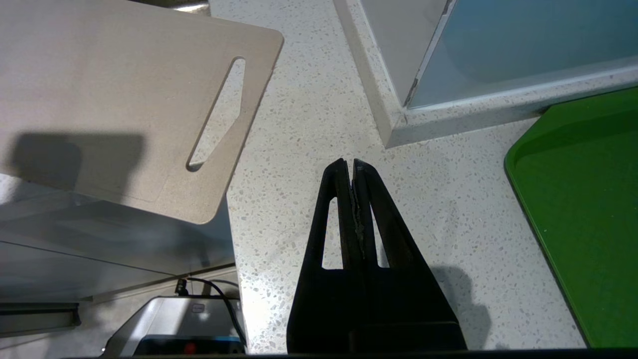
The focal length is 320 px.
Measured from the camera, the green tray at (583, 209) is 29.8 centimeters away.
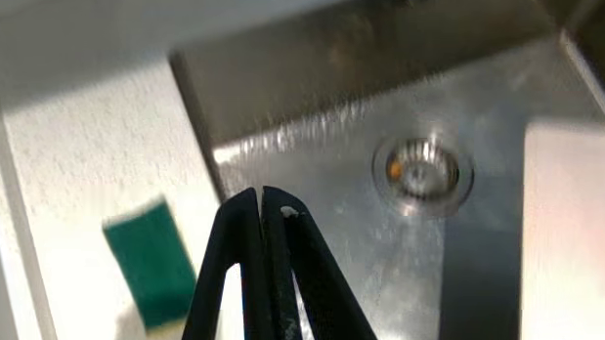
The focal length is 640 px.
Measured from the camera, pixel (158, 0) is 57.5 centimeters away.
